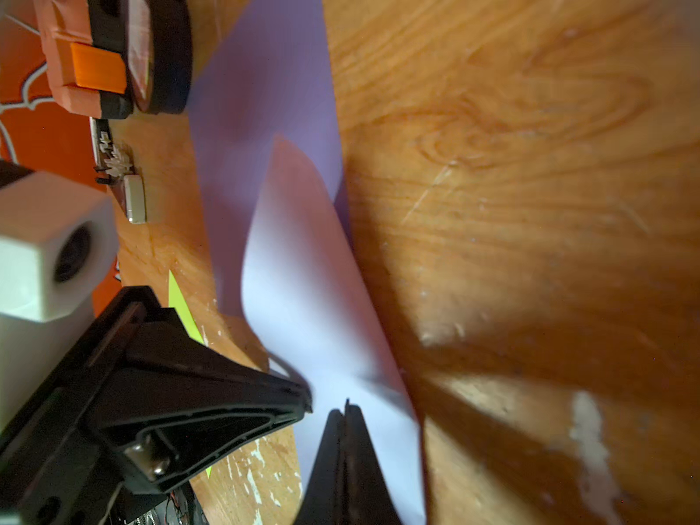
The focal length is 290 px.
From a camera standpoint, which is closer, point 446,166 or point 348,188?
point 446,166

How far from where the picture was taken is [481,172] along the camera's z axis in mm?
74

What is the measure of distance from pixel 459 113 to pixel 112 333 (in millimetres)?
153

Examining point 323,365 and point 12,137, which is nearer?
point 323,365

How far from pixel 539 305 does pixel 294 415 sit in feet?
0.36

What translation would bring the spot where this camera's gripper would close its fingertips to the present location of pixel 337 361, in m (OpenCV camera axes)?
(-0.004, -0.014, 0.016)

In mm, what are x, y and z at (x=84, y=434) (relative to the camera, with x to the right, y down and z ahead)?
(-95, 58, 105)

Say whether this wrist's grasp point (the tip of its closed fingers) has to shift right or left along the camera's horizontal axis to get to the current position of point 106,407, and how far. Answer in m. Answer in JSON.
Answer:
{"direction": "left", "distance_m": 0.088}

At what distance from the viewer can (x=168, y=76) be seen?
19.0cm

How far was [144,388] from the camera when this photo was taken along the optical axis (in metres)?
0.12

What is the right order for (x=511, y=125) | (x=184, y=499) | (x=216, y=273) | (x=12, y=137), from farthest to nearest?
1. (x=12, y=137)
2. (x=184, y=499)
3. (x=216, y=273)
4. (x=511, y=125)

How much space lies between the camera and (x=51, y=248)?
7.7cm

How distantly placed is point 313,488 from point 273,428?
8.2cm

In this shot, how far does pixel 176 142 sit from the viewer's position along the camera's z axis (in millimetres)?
234

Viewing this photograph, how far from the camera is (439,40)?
0.08m

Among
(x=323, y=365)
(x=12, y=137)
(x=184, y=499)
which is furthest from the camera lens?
(x=12, y=137)

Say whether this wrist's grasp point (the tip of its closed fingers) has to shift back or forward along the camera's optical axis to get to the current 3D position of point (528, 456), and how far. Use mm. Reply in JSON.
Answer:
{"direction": "back", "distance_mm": 20}

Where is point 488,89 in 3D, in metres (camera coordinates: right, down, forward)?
(0.033, -0.039, 0.070)

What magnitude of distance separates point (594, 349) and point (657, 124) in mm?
41

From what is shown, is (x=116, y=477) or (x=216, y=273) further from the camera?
(x=216, y=273)

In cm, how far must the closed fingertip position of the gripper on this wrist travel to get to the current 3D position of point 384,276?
4.7

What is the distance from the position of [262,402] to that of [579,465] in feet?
0.34

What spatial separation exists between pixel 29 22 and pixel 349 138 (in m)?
0.78

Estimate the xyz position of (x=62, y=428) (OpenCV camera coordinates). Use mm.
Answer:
(-97, 52, 98)

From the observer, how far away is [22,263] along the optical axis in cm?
7.5

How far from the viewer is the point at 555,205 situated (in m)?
0.06

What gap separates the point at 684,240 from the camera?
2.06 inches
